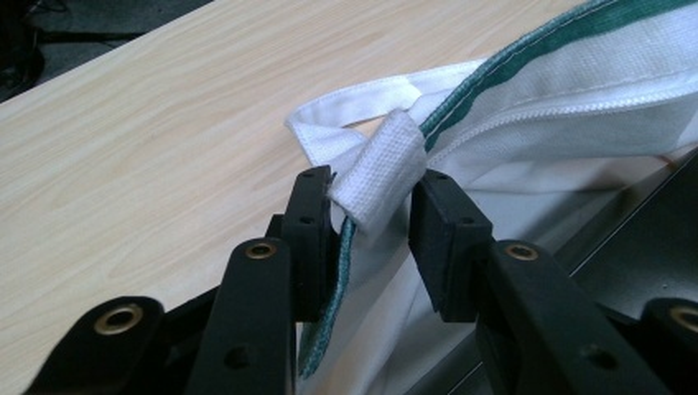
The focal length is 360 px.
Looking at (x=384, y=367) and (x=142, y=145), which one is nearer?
(x=384, y=367)

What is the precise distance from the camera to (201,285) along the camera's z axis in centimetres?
20.9

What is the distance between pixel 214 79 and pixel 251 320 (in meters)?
0.253

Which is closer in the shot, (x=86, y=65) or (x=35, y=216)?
(x=35, y=216)

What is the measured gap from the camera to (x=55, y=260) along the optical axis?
223 mm

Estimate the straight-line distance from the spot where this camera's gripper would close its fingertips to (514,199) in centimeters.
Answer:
12.1

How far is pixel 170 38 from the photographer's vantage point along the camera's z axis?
289 mm

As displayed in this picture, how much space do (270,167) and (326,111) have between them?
5.2 cm

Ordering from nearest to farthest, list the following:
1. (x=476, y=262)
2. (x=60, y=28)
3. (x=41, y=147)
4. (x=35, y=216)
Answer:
(x=476, y=262), (x=35, y=216), (x=41, y=147), (x=60, y=28)

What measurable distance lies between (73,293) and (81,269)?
0.015 m

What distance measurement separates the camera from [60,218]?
0.234 m

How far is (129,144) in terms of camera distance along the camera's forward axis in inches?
9.94

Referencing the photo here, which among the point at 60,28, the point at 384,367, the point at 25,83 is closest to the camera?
the point at 384,367

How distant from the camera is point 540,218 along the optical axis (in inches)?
7.80

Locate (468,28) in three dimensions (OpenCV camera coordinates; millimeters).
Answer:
(90, -127, 267)

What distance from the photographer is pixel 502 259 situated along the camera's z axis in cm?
7.2

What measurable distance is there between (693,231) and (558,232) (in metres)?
0.058

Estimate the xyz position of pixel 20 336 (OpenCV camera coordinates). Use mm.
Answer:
(-190, 81, 206)

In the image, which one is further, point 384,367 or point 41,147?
point 41,147

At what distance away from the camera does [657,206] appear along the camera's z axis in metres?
0.147

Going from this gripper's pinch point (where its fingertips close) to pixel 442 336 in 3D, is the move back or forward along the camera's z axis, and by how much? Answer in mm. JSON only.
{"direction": "forward", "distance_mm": 67}

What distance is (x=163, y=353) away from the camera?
6.1 centimetres

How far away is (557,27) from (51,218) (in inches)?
11.59

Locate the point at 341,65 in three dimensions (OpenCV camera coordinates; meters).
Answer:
(-0.005, -0.098, 0.263)

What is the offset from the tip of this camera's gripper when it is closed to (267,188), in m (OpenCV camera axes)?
(-0.062, -0.008, 0.118)

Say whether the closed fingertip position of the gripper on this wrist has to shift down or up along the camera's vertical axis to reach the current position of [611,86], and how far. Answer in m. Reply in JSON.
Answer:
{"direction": "up", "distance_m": 0.031}

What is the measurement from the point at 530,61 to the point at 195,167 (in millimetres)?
211
